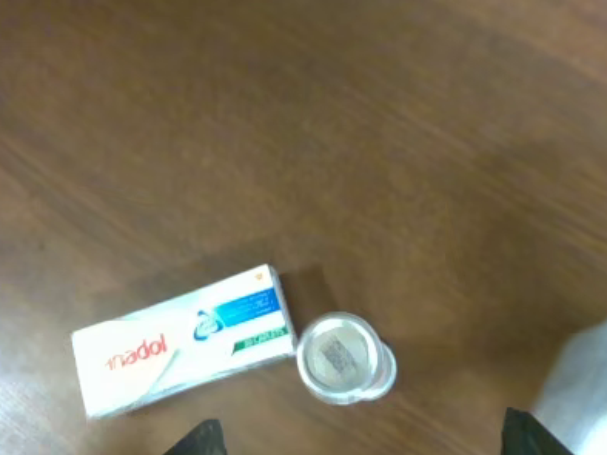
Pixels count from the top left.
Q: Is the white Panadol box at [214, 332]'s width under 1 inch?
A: No.
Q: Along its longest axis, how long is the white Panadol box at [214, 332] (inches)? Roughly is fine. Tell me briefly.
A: I'd say 5 inches.
